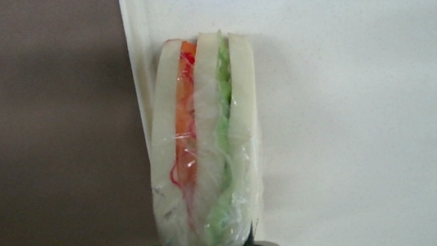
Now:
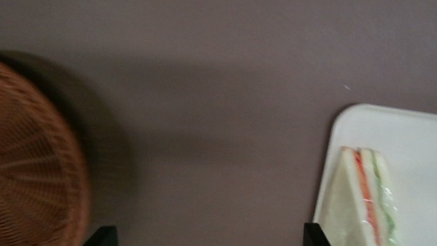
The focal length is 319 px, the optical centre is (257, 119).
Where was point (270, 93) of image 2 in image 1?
out of view
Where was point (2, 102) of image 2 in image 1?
out of view
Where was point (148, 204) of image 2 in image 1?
out of view
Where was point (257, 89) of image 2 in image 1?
out of view
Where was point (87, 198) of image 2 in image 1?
out of view
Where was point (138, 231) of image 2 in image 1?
out of view
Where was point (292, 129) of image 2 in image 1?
[51, 27]
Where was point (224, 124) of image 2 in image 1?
out of view
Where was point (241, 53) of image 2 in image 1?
out of view
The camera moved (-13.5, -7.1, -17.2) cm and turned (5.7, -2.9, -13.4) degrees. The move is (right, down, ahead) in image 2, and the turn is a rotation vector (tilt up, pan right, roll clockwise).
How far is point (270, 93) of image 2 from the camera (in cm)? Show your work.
Same point in image 1: out of view, so can't triangulate
Depth by eye ≈ 35.6 cm
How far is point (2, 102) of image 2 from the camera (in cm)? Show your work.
Same point in image 1: out of view, so can't triangulate
Depth by eye ≈ 34.8 cm
